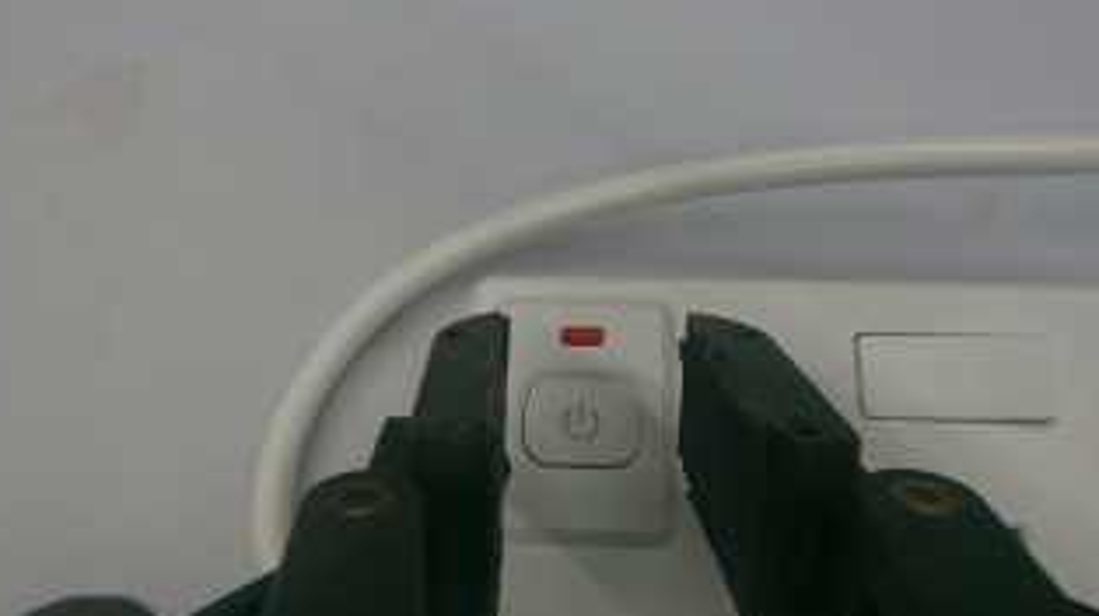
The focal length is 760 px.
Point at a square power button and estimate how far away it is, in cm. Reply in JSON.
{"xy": [582, 414], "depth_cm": 11.8}
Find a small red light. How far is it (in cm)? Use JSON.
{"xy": [575, 337], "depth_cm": 12.2}
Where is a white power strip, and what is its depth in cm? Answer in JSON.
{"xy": [1076, 397], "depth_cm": 11.7}
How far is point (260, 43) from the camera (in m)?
0.17
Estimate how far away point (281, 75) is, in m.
0.17
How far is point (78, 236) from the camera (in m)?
0.16
